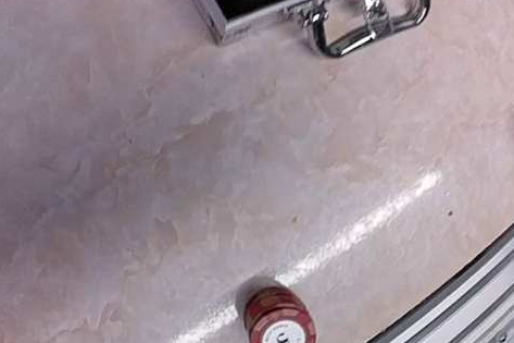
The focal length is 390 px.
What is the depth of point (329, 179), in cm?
24.8
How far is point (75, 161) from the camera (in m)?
0.21
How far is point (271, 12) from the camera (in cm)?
19.9
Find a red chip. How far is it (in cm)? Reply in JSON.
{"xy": [279, 325], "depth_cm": 21.3}
